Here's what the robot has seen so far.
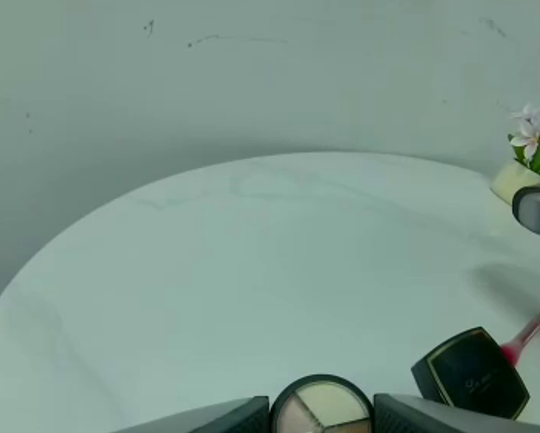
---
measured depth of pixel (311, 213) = 0.259 meters
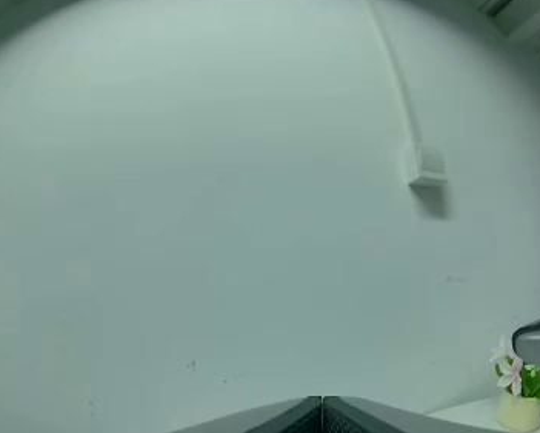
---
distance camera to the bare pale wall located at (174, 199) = 0.440 meters
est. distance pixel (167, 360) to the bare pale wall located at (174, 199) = 0.293 meters
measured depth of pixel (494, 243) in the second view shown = 0.443 meters
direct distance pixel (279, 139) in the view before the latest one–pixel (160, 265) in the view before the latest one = 0.293 meters
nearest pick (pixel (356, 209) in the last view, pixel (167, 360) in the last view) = pixel (167, 360) in the last view
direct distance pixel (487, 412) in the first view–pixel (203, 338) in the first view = 0.184 meters
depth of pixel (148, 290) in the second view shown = 0.391 meters
